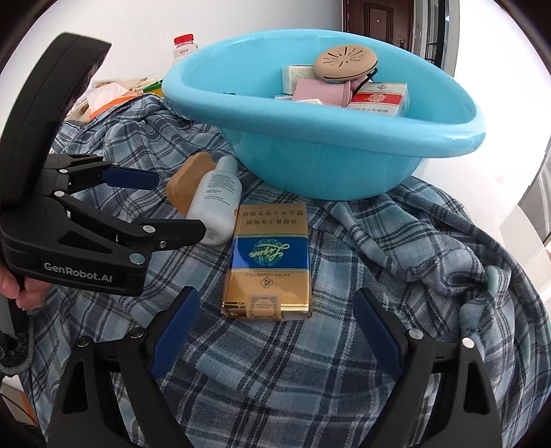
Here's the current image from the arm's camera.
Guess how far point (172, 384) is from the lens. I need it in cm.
Roughly 9.9cm.
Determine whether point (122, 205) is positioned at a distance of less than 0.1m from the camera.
No
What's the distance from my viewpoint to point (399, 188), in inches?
Point (399, 188) sits about 7.2in away.
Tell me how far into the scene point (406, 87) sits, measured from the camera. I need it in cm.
Approximately 15.2cm.
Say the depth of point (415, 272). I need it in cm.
The camera is 11.4cm from point (415, 272).
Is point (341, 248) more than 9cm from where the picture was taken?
Yes
